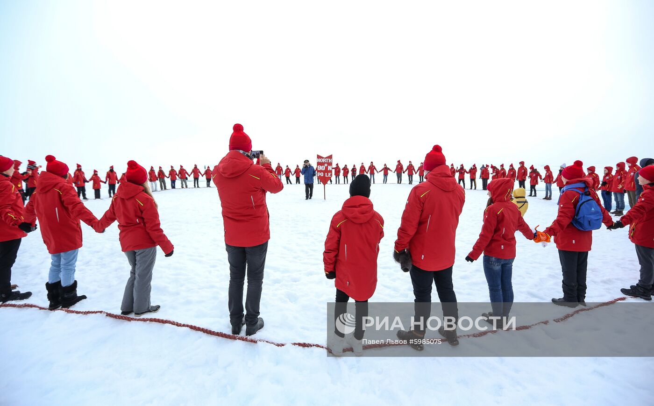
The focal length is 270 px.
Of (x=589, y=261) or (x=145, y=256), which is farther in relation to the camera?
(x=589, y=261)

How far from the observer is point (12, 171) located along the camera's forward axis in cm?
411

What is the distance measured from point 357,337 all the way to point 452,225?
5.36 feet

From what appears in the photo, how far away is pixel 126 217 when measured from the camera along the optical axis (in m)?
3.38

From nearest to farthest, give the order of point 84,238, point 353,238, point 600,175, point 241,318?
point 353,238, point 241,318, point 84,238, point 600,175

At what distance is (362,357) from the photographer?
289cm

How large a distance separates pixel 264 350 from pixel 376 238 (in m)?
1.75

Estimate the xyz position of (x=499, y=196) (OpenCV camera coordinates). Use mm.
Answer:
(2187, -83, 3379)

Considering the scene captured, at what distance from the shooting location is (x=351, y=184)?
2615 mm

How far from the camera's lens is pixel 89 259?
20.3 feet

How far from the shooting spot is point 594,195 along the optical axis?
394 centimetres

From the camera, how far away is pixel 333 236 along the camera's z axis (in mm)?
2754

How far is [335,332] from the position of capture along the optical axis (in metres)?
2.97

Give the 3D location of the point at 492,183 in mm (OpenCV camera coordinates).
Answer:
(2147, -254, 3457)

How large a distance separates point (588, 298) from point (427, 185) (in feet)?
12.9

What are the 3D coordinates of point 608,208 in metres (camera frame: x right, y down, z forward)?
(12.61, 0.25, 11.93)

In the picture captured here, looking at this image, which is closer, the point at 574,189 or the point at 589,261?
the point at 574,189

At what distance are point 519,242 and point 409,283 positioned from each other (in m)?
4.78

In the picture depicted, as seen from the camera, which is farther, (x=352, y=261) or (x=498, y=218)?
(x=498, y=218)

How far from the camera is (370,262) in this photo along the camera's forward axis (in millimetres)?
2764

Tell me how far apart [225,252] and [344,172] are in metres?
25.1

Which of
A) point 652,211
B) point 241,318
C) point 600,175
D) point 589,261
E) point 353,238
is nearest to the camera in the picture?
point 353,238

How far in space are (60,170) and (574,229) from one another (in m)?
7.35
